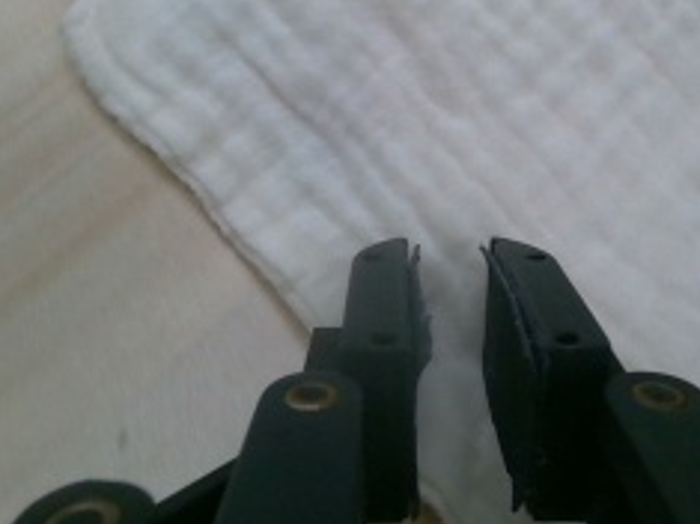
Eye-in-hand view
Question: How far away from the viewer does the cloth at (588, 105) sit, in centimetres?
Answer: The range from the camera to the cloth at (588, 105) is 12.8 cm.

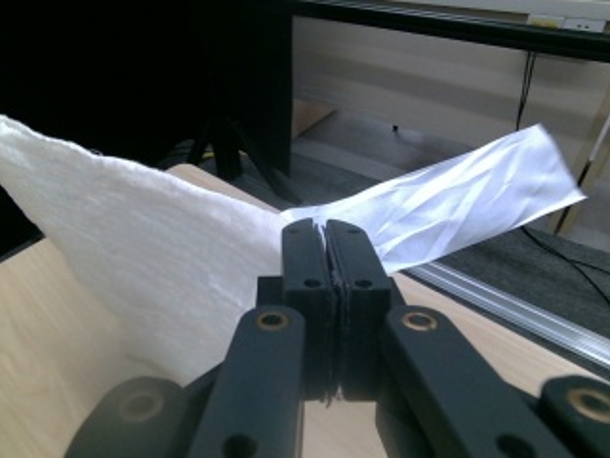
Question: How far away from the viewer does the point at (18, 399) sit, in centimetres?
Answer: The range from the camera to the point at (18, 399) is 38.7 cm.

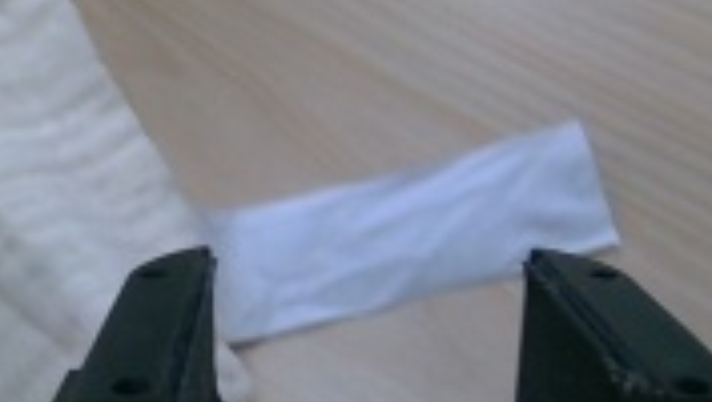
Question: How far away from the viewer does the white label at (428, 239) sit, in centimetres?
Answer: The range from the camera to the white label at (428, 239) is 19.5 cm.

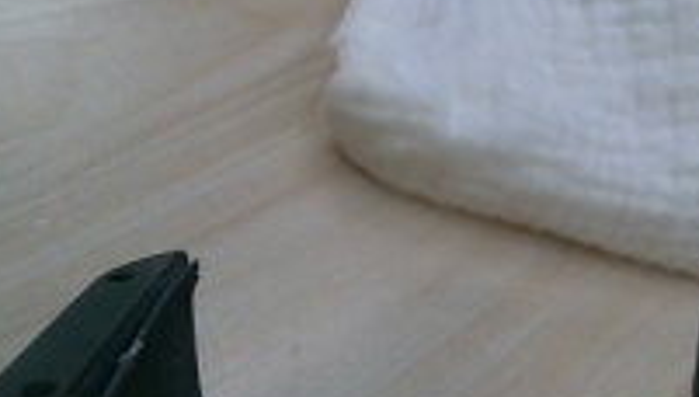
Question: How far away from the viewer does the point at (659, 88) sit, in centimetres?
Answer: The range from the camera to the point at (659, 88) is 17.6 cm.

